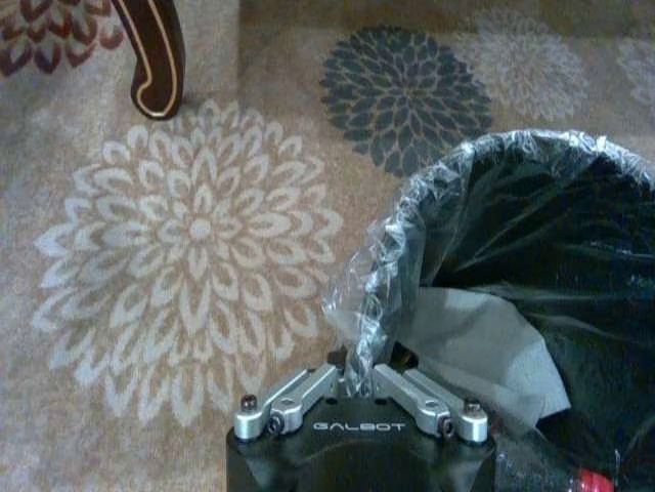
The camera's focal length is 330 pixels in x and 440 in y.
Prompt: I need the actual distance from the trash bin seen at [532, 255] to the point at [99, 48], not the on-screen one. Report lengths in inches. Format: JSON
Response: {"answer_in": 31.1}

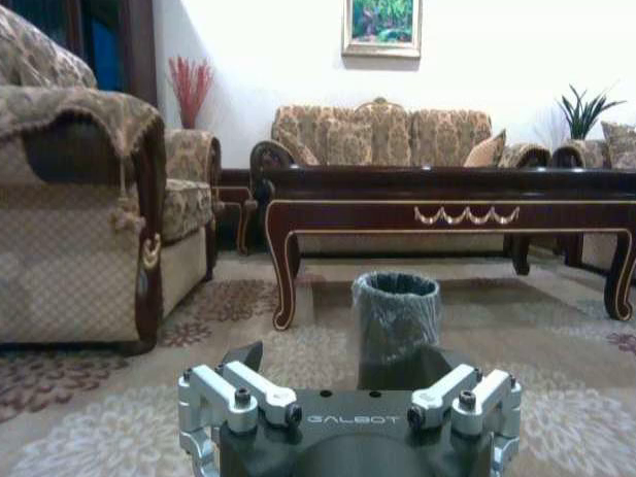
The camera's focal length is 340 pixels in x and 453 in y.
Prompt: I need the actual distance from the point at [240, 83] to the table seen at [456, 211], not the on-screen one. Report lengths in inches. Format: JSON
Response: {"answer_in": 97.9}

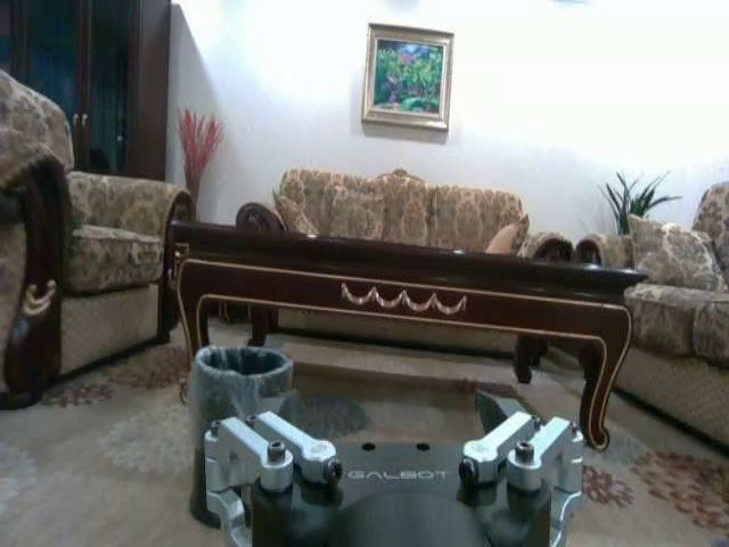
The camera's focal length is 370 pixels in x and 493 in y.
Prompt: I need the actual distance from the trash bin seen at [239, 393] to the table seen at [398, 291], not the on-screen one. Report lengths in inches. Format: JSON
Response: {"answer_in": 26.5}

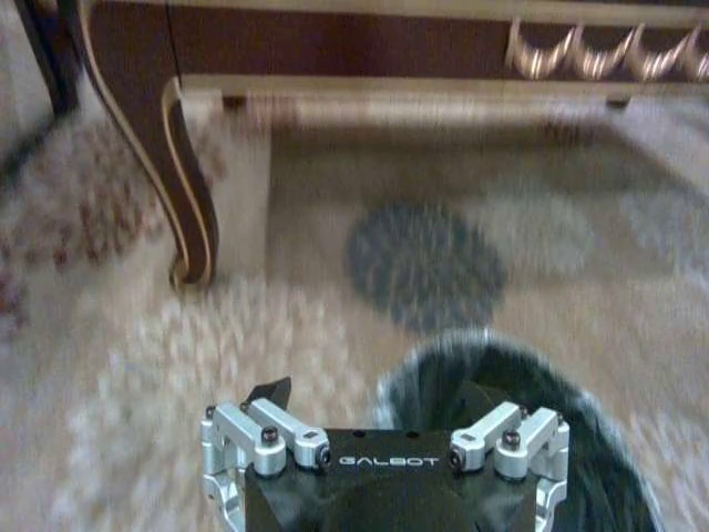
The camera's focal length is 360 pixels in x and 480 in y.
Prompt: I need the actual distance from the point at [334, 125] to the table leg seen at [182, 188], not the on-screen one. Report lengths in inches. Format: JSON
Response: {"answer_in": 24.1}

